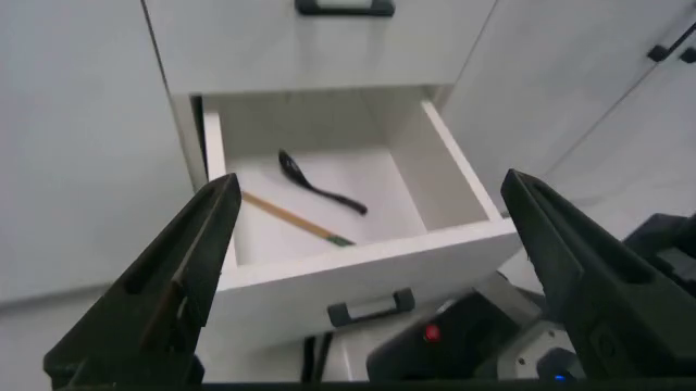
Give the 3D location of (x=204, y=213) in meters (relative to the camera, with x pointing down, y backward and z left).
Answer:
(0.004, -0.101, 0.040)

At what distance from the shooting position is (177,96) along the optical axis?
405 millimetres

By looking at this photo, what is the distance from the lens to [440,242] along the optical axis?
1.182 feet

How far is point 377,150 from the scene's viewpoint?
0.594 m

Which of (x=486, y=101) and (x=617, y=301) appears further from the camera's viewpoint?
(x=486, y=101)

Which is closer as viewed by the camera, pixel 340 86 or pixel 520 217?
pixel 520 217

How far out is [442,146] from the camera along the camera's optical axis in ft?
1.548

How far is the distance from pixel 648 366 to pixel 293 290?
303mm

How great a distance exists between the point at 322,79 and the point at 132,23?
0.203 m

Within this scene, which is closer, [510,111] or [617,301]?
[617,301]

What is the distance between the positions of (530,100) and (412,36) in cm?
30.1

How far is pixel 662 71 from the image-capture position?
634mm

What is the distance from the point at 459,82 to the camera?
1.683 feet

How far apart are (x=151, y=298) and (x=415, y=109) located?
0.487 m

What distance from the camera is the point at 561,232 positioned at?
9.3 cm

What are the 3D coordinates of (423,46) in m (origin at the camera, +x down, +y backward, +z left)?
(-0.190, -0.436, -0.098)

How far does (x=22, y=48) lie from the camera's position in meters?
0.308

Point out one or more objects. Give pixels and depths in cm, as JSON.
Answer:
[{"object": "drawer", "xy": [326, 272], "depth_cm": 32.6}, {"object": "spoon", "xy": [293, 169], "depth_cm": 52.0}, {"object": "chopsticks", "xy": [295, 221], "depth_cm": 49.2}]
